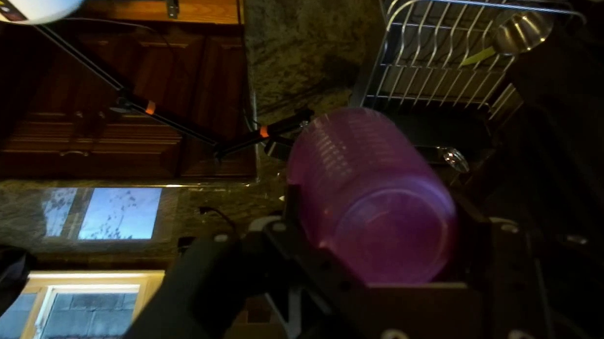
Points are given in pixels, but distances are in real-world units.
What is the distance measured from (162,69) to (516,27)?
1.37m

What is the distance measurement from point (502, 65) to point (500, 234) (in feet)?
2.29

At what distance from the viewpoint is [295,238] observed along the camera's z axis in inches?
4.56

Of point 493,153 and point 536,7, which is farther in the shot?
point 493,153

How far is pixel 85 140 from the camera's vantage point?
129.2cm

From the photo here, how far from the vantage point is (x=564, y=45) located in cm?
56.5

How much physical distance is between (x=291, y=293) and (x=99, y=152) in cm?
136.3

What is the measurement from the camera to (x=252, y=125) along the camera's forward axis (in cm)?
93.7

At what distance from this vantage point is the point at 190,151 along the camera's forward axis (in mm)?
1295

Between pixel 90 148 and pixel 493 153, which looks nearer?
pixel 493 153

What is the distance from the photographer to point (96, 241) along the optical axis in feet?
5.28

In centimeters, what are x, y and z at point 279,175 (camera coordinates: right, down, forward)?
(-7.4, 2.0, 117.4)

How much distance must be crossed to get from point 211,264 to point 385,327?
0.171 feet

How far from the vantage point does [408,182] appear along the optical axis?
0.13 metres

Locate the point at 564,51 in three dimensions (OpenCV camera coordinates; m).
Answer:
(0.419, -0.188, 0.568)

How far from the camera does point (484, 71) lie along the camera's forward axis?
2.306ft

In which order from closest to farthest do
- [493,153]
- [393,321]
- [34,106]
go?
[393,321]
[493,153]
[34,106]
